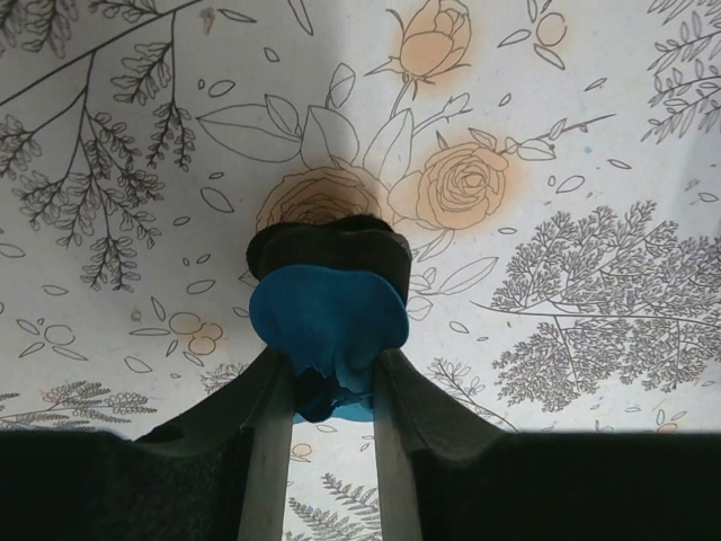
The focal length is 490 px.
(1) Figure out whether the surface at <614, 230> or the surface at <337, 408> is nearer the camera. Answer in a sentence.
Solution: Looking at the surface at <337, 408> and the surface at <614, 230>, the camera sits closer to the surface at <337, 408>.
(2) Could you estimate how far the surface at <496, 497> is from the camera? Answer in a sentence.
Solution: The surface at <496, 497> sits 1.5 inches from the camera.
(3) Tell me if the surface at <141, 171> is beyond 8 inches from the camera. Reply YES or NO.
Solution: NO.
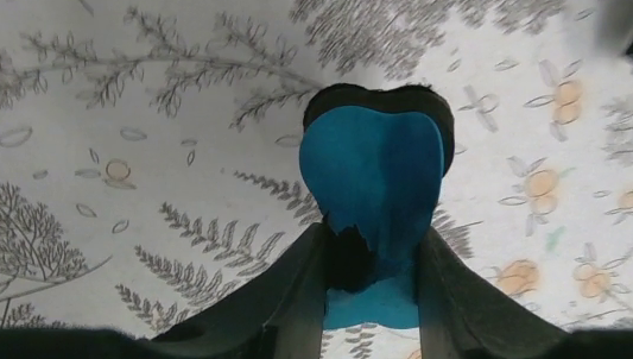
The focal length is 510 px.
(4) Figure out whether the surface at <27, 275> or the surface at <392, 41> is nearer the camera. Answer in a sentence.
Solution: Looking at the surface at <392, 41> and the surface at <27, 275>, the camera sits closer to the surface at <392, 41>.
(5) Could you estimate how far the surface at <334, 346> is from the camera? Answer in a sentence.
Solution: The surface at <334, 346> sits 8.4 inches from the camera.
(6) Tell me if the surface at <236, 111> is beyond 15 inches from the camera. Reply YES or NO.
Solution: NO.
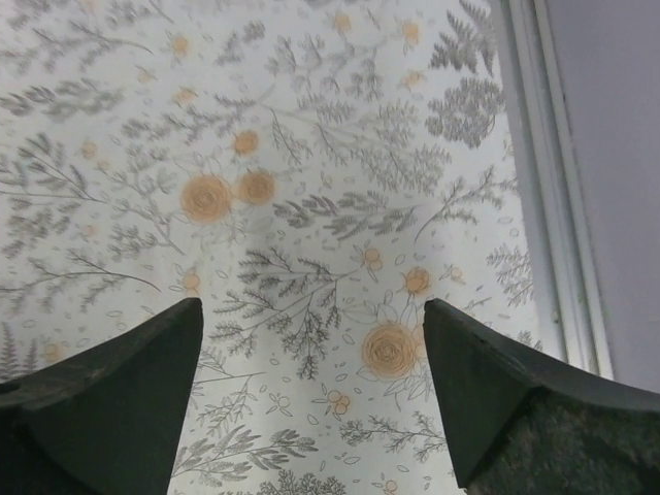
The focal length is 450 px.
(7) Figure out whether the surface at <606, 196> or the surface at <551, 360> is nearer the camera. Answer in a sentence.
Solution: Looking at the surface at <551, 360> and the surface at <606, 196>, the camera sits closer to the surface at <551, 360>.
(8) Could you estimate how far the surface at <78, 395> is from the camera? Answer in a sentence.
Solution: The surface at <78, 395> sits 2.7 inches from the camera.
(9) Tell me if the surface at <573, 296> is beyond 20 inches from the camera. Reply YES or NO.
Solution: NO.
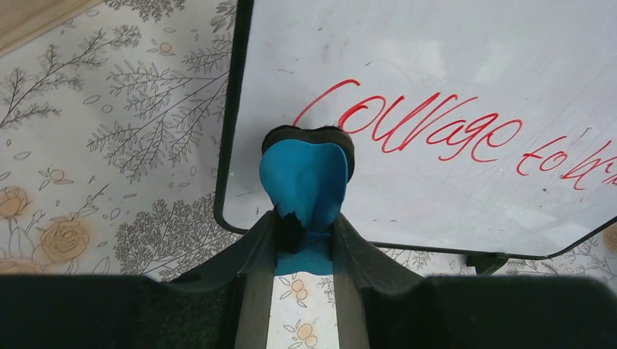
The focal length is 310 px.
(10) Figure out whether the surface at <441, 95> or the surface at <226, 251> is nearer the camera. Answer in a sentence.
Solution: Looking at the surface at <226, 251> and the surface at <441, 95>, the camera sits closer to the surface at <226, 251>.
(11) Could you estimate how far the surface at <527, 230> is from the camera? Answer in a sentence.
Solution: The surface at <527, 230> sits 9.4 inches from the camera.
(12) Tell me if the surface at <113, 182> is beyond 19 inches from the camera. Reply YES or NO.
Solution: NO.
